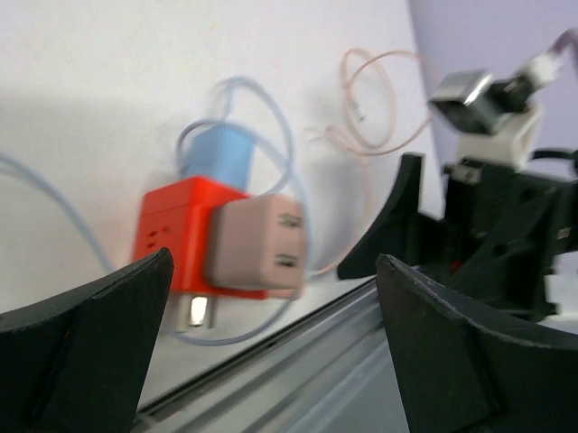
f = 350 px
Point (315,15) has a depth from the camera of 0.40m.
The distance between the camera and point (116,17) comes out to 0.22m.
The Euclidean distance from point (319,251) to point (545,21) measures 0.60m.
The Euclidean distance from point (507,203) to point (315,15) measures 0.31m.
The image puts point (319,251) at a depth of 0.35m.
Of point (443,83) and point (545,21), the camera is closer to point (443,83).
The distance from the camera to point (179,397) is 0.22m.
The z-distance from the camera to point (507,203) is 0.20m.
